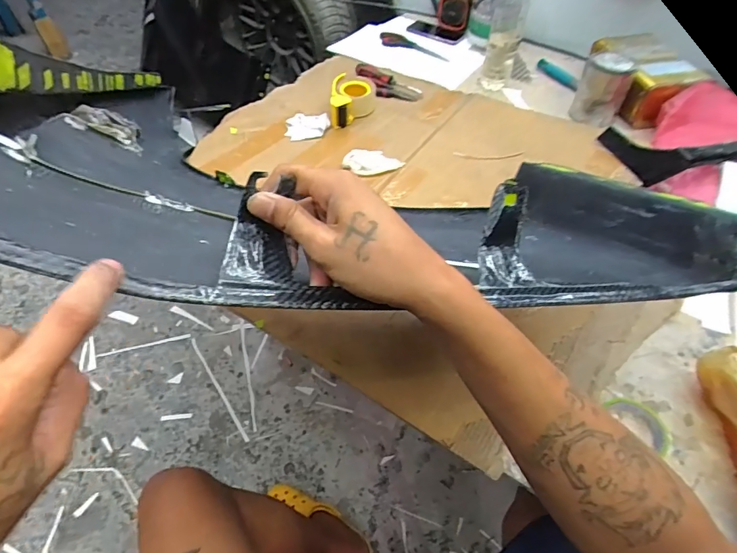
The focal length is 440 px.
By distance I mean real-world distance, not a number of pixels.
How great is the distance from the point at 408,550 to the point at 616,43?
4.255ft

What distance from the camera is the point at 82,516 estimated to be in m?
0.982

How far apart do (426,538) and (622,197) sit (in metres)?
0.814

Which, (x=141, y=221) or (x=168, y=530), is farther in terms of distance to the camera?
(x=168, y=530)

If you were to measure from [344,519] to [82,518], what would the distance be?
0.578 m

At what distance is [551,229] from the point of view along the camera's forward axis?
60.9 cm

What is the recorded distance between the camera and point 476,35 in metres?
1.285

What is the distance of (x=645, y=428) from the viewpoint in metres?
0.584

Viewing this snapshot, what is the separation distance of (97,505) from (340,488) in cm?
54.3

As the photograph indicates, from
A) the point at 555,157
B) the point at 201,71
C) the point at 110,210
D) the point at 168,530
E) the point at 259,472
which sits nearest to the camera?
the point at 110,210

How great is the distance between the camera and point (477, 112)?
1.059 meters

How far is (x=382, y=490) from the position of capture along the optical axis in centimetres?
102.7

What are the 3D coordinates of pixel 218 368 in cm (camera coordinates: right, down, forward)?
(-41.2, 25.2, 121.9)

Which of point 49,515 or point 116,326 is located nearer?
point 49,515

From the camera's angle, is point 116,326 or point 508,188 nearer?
point 508,188

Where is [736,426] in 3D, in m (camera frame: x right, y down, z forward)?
(0.459, 0.187, 0.554)

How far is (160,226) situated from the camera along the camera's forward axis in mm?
382

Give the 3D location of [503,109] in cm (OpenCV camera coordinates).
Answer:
(32.5, -40.1, 106.8)

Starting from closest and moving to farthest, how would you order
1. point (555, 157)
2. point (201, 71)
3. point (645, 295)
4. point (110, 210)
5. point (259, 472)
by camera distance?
1. point (110, 210)
2. point (645, 295)
3. point (555, 157)
4. point (259, 472)
5. point (201, 71)

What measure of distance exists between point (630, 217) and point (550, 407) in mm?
360

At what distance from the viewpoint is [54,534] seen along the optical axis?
96.1 cm

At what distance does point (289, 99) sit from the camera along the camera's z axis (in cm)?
108.6

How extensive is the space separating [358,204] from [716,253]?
39.5 centimetres
